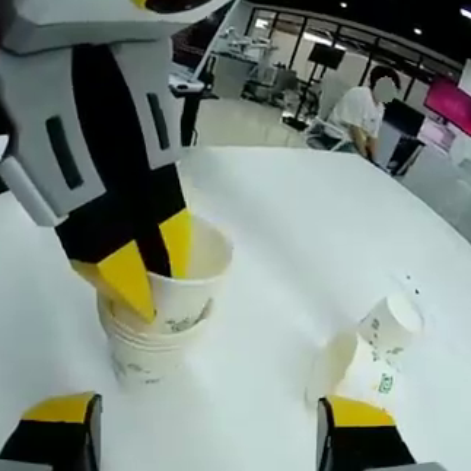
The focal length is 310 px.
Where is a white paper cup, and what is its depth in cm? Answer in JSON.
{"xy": [181, 299], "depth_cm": 14.9}
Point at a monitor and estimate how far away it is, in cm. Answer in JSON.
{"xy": [446, 98], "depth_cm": 180.3}
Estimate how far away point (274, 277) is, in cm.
38.1
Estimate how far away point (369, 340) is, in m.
0.267
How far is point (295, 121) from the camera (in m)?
4.130
